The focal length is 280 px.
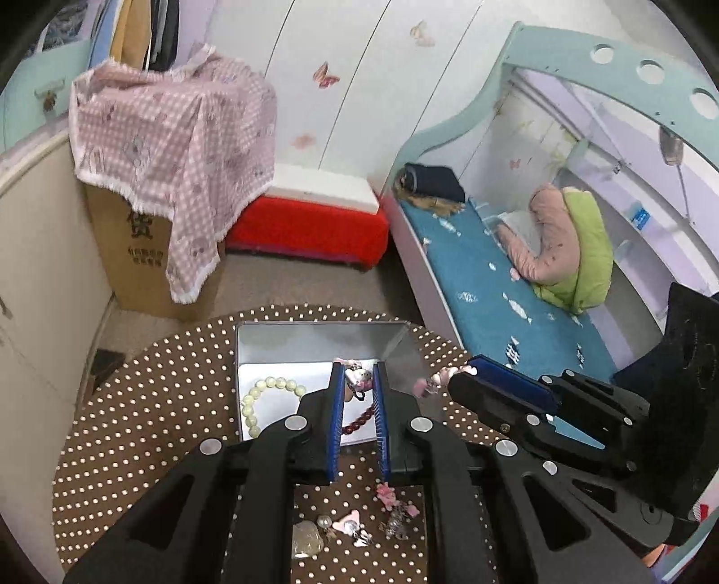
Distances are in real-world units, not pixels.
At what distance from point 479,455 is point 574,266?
1.39m

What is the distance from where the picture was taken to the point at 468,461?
66mm

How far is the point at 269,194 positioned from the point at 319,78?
0.61 m

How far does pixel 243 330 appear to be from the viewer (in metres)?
0.19

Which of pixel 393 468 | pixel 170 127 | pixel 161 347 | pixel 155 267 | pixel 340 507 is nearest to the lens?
pixel 393 468

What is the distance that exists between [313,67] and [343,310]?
4.094ft

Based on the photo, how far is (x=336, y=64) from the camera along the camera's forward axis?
0.93 meters

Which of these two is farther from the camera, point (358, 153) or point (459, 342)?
point (358, 153)

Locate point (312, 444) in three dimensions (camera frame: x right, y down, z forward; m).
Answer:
(-0.014, 0.042, 0.074)

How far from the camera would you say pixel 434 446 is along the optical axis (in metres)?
0.07

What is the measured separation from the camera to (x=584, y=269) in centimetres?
101.1

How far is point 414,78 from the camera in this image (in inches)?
39.90

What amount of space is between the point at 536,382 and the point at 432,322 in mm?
853

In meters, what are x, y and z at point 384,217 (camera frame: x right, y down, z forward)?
(0.114, -0.402, 1.285)

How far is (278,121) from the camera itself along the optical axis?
109.5 cm

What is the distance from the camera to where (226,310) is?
1.07 meters

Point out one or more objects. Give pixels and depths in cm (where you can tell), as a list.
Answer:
- open metal tin (314,346): 23.1 cm
- pale green bead bracelet (265,399)
